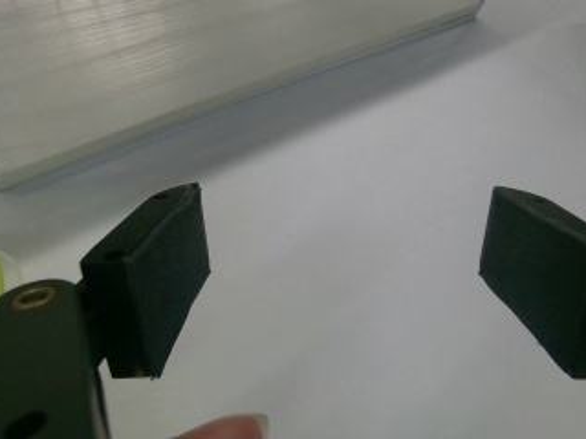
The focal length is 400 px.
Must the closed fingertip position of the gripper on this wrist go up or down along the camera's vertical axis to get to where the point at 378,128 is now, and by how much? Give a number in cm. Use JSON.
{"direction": "up", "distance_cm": 5.8}

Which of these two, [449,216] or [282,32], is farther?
[282,32]

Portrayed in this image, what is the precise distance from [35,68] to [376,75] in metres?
0.23

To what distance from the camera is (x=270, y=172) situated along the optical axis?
244mm

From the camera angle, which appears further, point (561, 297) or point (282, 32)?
point (282, 32)

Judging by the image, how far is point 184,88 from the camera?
0.26m

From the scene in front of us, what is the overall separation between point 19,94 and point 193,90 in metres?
0.10

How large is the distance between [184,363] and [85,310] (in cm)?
11.8

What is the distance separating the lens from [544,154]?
0.27m

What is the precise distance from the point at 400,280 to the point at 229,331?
0.305ft

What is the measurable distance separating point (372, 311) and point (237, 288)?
0.231 ft

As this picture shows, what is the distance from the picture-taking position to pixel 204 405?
0.573ft

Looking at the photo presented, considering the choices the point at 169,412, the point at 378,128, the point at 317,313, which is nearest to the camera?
the point at 169,412

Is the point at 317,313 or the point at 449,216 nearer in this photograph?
the point at 317,313

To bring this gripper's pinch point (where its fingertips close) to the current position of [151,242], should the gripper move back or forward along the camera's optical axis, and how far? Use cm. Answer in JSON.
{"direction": "back", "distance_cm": 2.6}

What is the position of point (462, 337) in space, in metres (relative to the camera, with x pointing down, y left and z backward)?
(0.061, -0.087, -0.199)

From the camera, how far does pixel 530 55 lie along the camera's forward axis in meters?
0.33

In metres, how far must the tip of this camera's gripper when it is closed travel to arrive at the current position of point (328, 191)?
0.13

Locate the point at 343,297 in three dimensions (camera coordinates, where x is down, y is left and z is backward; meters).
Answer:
(0.040, -0.026, -0.206)

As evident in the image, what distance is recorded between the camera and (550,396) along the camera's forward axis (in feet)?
0.61

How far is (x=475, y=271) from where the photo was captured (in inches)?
8.61

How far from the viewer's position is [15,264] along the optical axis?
7.95 inches

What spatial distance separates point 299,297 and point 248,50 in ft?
0.59

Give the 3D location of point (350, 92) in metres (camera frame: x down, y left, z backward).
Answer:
(-0.093, -0.042, -0.288)

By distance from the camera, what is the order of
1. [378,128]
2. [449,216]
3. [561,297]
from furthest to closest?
[378,128]
[449,216]
[561,297]

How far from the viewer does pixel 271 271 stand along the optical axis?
8.27 inches

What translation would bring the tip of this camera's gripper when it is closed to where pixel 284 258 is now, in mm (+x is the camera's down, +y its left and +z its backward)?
(26, 16, -108)
